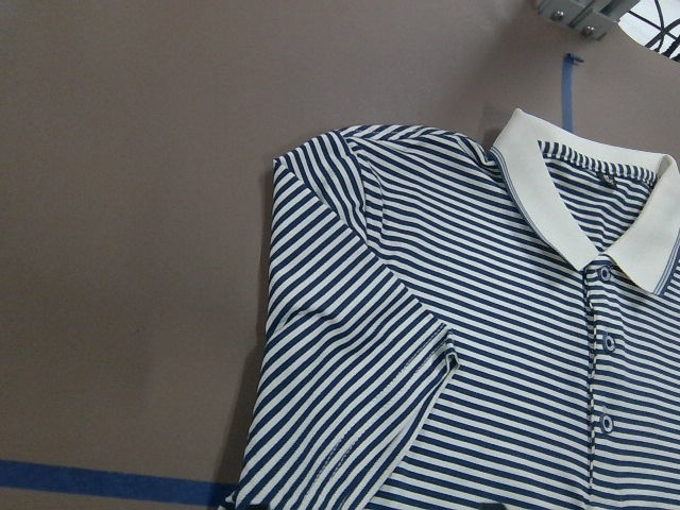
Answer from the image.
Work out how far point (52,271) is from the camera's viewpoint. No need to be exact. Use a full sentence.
From the lens, point (52,271) is about 9 inches away.
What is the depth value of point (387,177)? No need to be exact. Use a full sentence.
The estimated depth of point (387,177) from the camera is 12 inches.
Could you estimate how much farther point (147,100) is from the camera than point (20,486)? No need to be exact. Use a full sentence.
The depth gap between point (20,486) and the farther point (147,100) is 3 inches.
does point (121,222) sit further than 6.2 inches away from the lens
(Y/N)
Y
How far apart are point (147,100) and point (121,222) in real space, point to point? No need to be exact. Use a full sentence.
The 3D distance between point (147,100) and point (121,222) comes to 3 inches.
